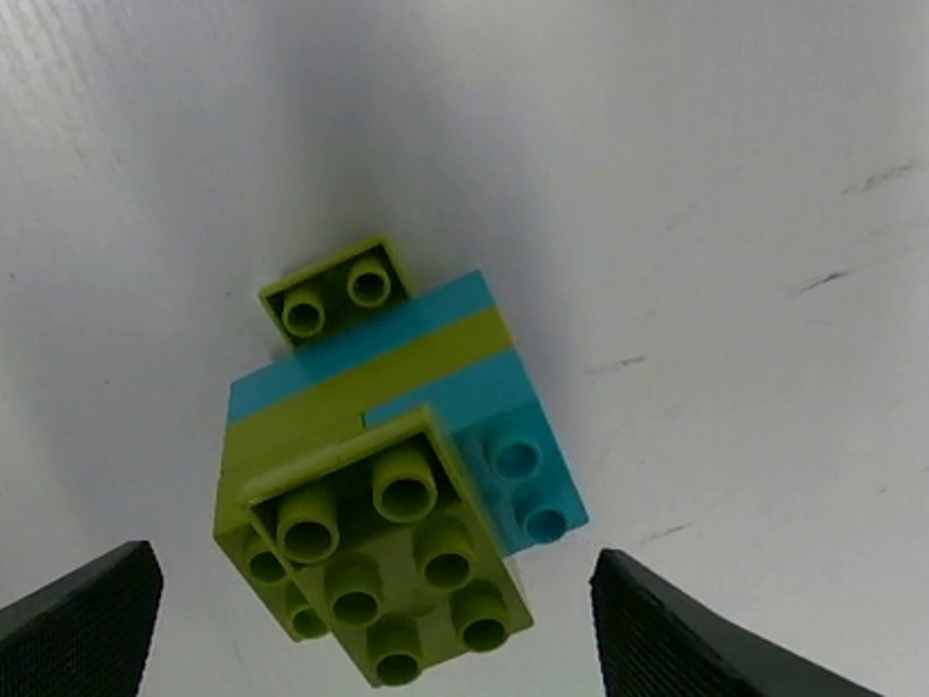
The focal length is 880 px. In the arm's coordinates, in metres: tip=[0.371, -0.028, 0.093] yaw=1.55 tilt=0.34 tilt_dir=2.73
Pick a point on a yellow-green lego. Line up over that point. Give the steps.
Yellow-green lego: at (322, 300)
Where the gripper would land: (370, 560)
Gap right in the picture ≈ -0.004 m
Gap up in the picture ≈ 0.014 m
Picture right, in the arm's axes = (cos(yaw), sin(yaw)) = (cos(1.55), sin(1.55)) = (0.021, 1.000)
Picture up, in the arm's axes = (-sin(yaw), cos(yaw)) = (-1.000, 0.021)
Move = gap right × picture right + gap up × picture up = -0.004 × (0.021, 1.000) + 0.014 × (-1.000, 0.021) = (-0.014, -0.004) m
Target = tip + move = (0.371, -0.028) + (-0.014, -0.004) = (0.357, -0.032) m
Distance to move = √((-0.014)² + (-0.004)²) = 0.015 m
Lined up already (within 0.02 m)? 0.015 < 0.02, so yes
